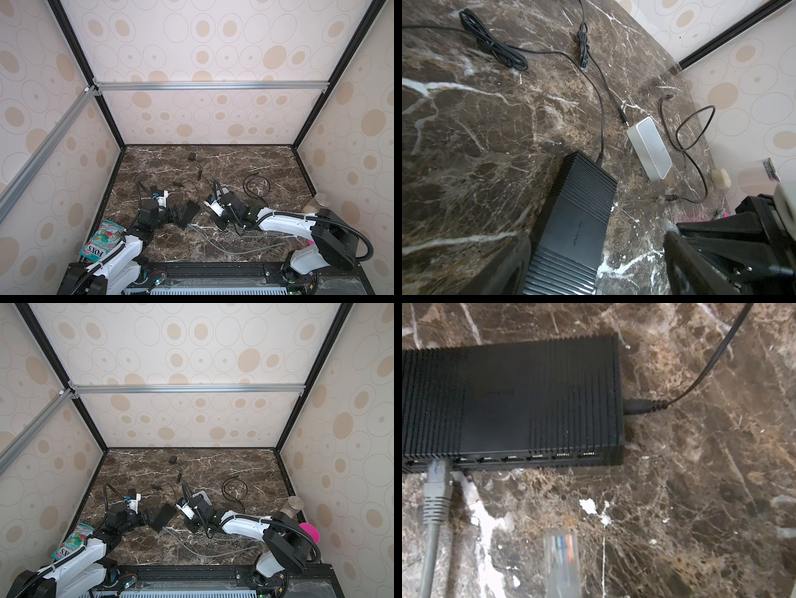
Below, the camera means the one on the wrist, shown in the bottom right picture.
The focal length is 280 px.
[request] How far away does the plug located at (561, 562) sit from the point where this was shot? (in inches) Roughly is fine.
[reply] 4 inches
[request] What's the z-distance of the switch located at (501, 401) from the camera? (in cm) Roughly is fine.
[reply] 16 centimeters
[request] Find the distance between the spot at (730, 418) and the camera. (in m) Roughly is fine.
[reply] 0.18 meters
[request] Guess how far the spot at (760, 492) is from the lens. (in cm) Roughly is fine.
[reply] 17 centimeters
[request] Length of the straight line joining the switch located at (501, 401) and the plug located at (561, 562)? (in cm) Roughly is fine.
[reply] 10 centimeters
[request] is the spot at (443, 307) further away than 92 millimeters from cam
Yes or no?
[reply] Yes
